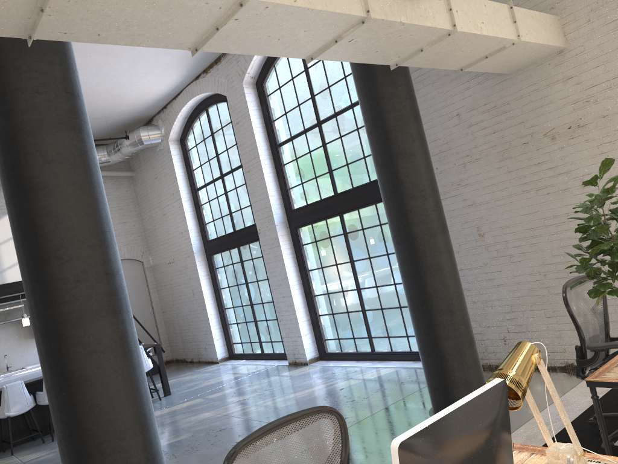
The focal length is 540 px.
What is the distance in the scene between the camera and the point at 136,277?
41.6 feet

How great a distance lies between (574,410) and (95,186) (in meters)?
3.93

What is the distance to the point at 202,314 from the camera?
11236mm

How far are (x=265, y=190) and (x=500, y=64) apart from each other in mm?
4679

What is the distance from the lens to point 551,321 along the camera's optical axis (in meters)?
5.40

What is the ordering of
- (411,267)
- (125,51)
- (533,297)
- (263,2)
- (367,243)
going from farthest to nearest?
1. (125,51)
2. (367,243)
3. (533,297)
4. (411,267)
5. (263,2)

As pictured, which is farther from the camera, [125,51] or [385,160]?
[125,51]

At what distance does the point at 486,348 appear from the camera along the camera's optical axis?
6040 mm

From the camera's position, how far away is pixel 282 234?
8.80 m

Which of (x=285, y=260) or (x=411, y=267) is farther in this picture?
(x=285, y=260)

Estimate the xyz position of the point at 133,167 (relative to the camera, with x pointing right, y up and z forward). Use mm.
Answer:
(-4178, 1729, 12753)

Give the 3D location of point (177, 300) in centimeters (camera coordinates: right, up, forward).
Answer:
(-296, -136, 1205)

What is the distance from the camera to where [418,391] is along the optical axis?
5821mm

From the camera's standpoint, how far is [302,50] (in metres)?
3.49

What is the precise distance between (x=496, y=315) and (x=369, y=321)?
7.71 feet

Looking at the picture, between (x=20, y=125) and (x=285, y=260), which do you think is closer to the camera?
(x=20, y=125)

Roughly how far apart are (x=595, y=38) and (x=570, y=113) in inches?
25.7

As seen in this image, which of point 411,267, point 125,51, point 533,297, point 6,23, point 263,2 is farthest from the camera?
point 125,51

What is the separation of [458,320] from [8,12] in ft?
13.1

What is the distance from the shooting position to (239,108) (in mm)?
9016

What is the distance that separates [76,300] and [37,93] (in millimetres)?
1136

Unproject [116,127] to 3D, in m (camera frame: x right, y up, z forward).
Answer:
(-4.21, 2.46, 11.71)

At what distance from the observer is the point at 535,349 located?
180 cm
